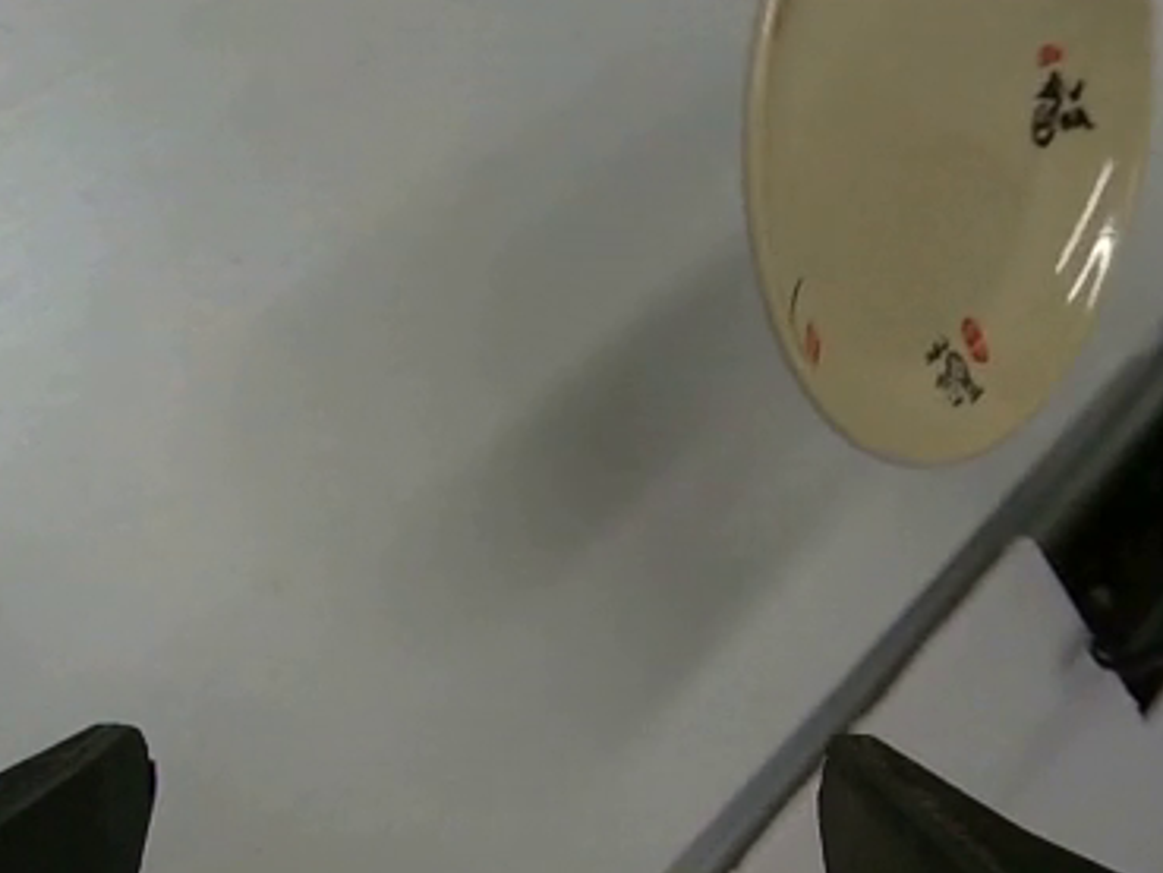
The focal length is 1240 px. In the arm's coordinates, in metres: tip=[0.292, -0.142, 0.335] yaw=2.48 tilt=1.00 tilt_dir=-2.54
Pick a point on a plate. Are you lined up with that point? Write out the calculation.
Plate: pixel (956, 42)
Where the gripper would land, going straight down: (130, 707)
Gap right in the image ≈ 0.155 m
Gap up in the image ≈ 0.161 m
Image right, in the arm's axes = (cos(yaw), sin(yaw)) = (cos(2.48), sin(2.48)) = (-0.789, 0.614)
Image up, in the arm's axes = (-sin(yaw), cos(yaw)) = (-0.614, -0.789)
Move = gap right × image right + gap up × image up = 0.155 × (-0.789, 0.614) + 0.161 × (-0.614, -0.789) = (-0.221, -0.032) m
Goal = tip + move = (0.292, -0.142) + (-0.221, -0.032) = (0.071, -0.174) m
Length of the move = √((-0.221)² + (-0.032)²) = 0.223 m
Lined up (within 0.02 m)? 0.223 ≥ 0.02, so no
